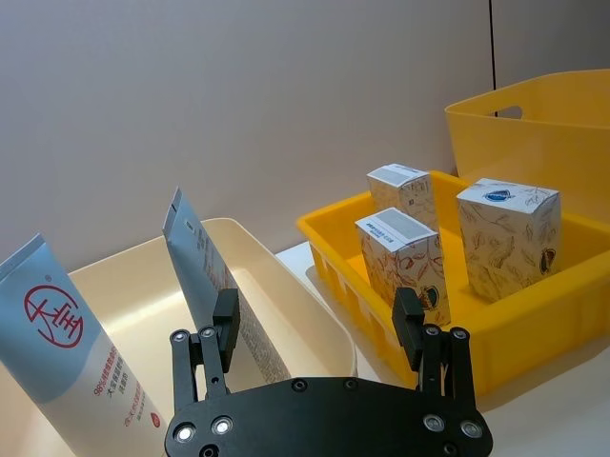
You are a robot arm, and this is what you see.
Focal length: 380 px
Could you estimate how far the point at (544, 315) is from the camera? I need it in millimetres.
Approximately 231 mm.
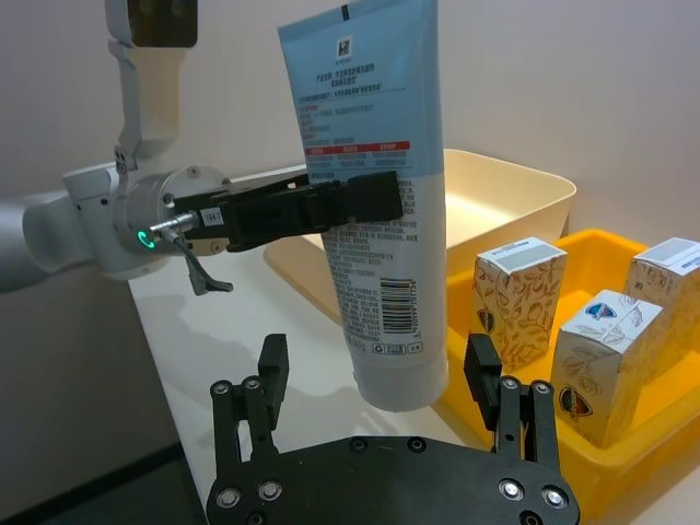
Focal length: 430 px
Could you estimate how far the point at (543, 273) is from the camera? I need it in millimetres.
Approximately 319 mm.
